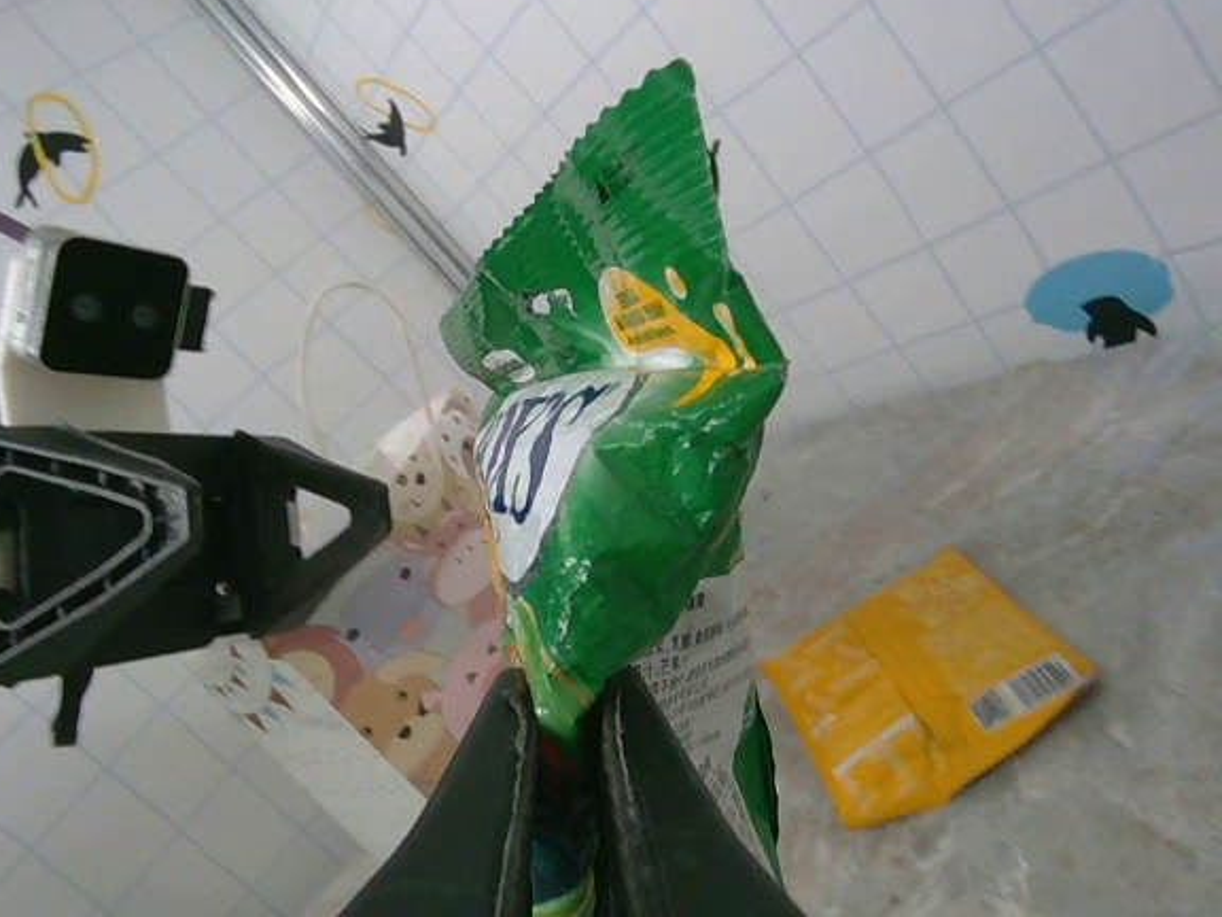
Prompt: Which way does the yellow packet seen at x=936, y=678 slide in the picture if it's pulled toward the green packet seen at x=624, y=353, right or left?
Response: left

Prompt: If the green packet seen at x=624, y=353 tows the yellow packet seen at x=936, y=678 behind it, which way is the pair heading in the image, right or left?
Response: left

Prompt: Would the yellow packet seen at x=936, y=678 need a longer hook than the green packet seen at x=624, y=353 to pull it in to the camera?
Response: yes

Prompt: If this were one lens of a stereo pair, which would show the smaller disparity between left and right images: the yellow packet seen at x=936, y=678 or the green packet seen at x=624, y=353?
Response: the yellow packet

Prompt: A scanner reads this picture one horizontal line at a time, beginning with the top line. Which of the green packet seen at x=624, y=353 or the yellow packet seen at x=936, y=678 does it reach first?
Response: the green packet

